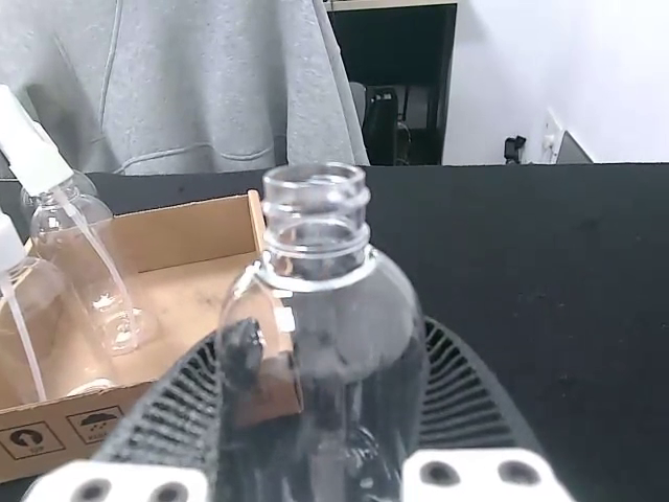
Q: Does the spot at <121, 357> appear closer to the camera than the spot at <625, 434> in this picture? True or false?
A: false
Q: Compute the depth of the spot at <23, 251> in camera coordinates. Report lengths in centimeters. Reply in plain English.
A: The range from the camera to the spot at <23, 251> is 20.2 centimeters.
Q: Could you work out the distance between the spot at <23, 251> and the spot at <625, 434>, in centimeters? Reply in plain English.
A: The real-world distance between the spot at <23, 251> and the spot at <625, 434> is approximately 27.8 centimeters.
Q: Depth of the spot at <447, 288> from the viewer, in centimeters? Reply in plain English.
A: The camera is separated from the spot at <447, 288> by 30.0 centimeters.
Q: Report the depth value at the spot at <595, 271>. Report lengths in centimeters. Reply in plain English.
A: Along the camera's viewing axis, the spot at <595, 271> is 29.8 centimeters out.
